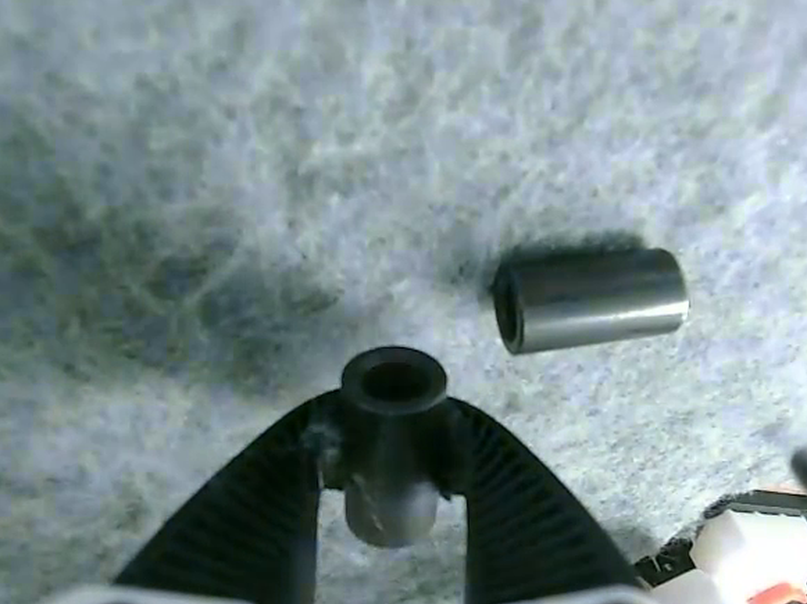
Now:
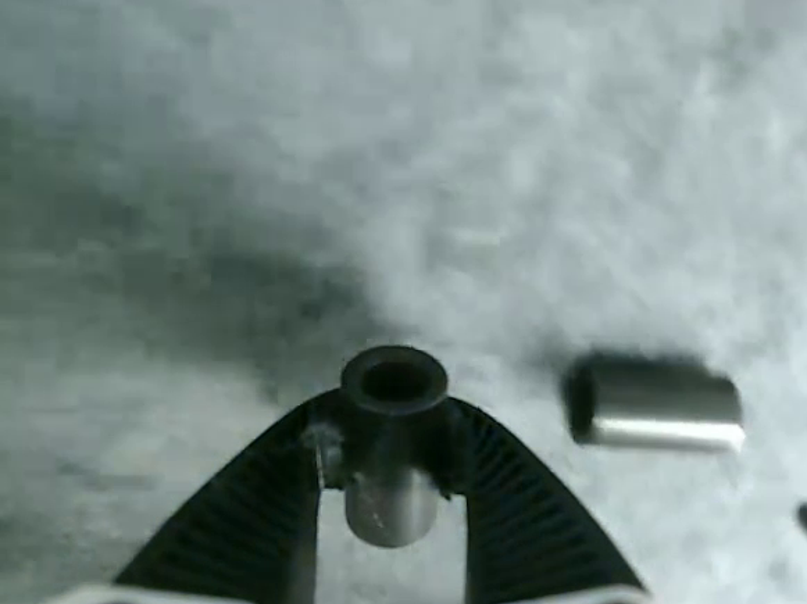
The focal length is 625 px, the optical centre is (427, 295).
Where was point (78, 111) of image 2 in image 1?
out of view
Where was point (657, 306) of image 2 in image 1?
[570, 185]
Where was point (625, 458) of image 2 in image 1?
[576, 355]
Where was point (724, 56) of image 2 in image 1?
out of view
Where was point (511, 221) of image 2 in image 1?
[372, 120]
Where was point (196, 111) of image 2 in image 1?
out of view
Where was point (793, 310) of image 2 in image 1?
[724, 158]
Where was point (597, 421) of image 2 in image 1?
[526, 327]
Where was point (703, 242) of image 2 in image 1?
[604, 100]
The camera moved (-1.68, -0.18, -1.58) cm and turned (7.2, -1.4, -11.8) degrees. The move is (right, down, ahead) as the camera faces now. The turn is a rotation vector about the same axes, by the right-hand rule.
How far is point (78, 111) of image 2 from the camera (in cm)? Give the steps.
Same point in image 1: out of view, so can't triangulate
Depth by eye ≈ 9.4 cm
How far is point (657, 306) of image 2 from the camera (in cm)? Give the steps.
Same point in image 1: (570, 185)
Lens distortion: small
Without the rotation = (570, 185) rotated by (-7.2, 1.4, 11.8) degrees = (596, 296)
Disparity in x = 596 − 657 = -61 px
Pixels from centre = 596 − 427 = 169 px
Depth = (focal length × move right − pixels from centre × move ahead) ÷ disparity = (625 × (-1.68) − 169 × (-1.58)) ÷ (-61) = (-1050 − (-267.02)) ÷ (-61) = -782.98 ÷ (-61) = 12.8 cm
